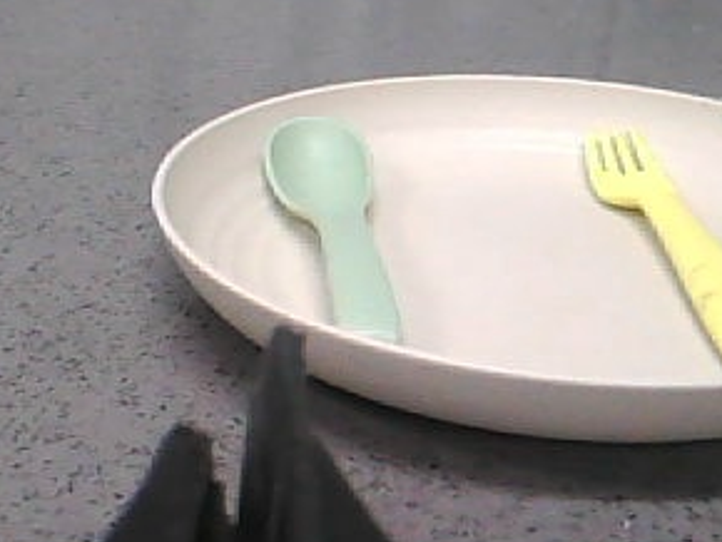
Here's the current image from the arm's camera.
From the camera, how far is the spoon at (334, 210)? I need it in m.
0.380 meters
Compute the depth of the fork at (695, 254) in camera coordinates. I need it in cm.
36.2 centimeters
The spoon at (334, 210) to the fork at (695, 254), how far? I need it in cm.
10.6 centimeters
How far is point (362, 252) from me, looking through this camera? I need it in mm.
351 millimeters
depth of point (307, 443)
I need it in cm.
11.5 centimeters
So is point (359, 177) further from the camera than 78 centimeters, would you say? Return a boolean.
False
